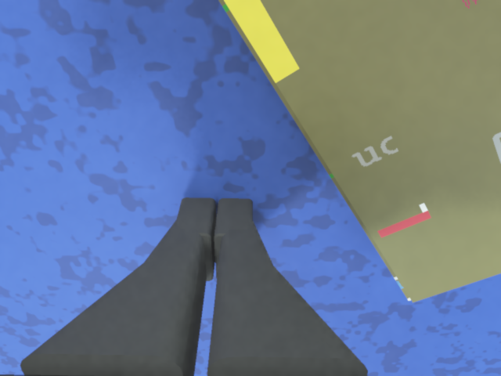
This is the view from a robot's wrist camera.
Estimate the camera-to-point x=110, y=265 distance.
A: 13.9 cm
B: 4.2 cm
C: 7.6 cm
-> A
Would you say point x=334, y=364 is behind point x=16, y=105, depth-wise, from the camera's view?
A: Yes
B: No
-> B
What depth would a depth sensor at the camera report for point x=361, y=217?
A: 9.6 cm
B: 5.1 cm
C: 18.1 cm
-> A
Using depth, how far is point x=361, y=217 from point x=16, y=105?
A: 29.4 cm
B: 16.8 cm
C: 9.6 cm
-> C
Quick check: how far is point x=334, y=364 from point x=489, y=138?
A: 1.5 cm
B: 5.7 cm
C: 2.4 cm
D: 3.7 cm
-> B
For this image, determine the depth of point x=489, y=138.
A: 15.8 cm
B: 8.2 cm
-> B
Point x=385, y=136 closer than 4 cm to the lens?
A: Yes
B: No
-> B
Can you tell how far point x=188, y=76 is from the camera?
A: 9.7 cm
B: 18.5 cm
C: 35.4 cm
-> A
